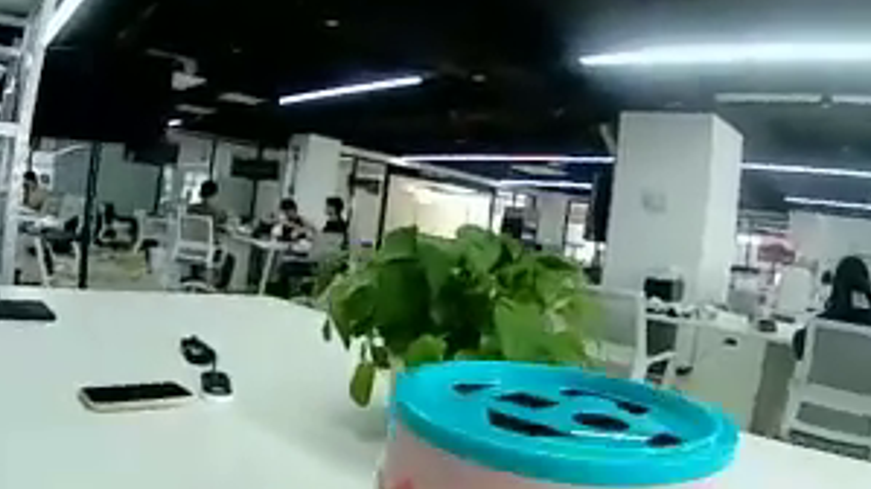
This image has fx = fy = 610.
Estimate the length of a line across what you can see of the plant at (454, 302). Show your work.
Physical span ≈ 34.0 cm
Edge pixels: (326, 327), (583, 278)
Span in the image = sqrt((583 - 326)^2 + (327 - 278)^2) = 262 px
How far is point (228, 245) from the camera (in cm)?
620.5
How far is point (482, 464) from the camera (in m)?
0.26
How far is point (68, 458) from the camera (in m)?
0.58
